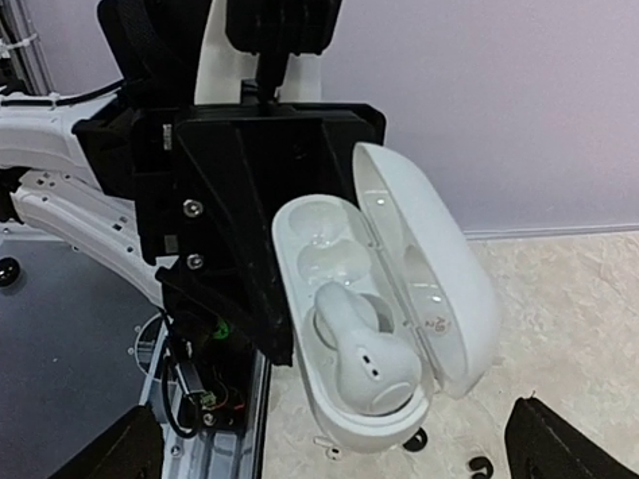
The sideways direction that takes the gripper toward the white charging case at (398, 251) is right.
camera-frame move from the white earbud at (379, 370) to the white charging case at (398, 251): 6 millimetres right, 18 millimetres up and 20 millimetres forward
